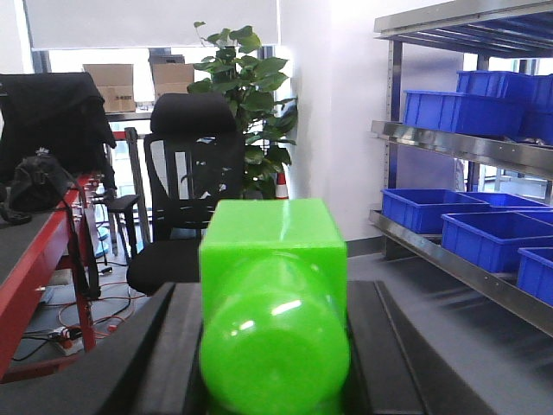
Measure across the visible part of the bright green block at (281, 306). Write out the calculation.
Physical size ~ 2.9 cm
Endpoints: (202, 306), (346, 306)
Size in the image = 346 - 202 = 144 px
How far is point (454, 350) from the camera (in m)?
1.74
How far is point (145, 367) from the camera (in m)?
0.08
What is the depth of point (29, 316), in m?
0.89
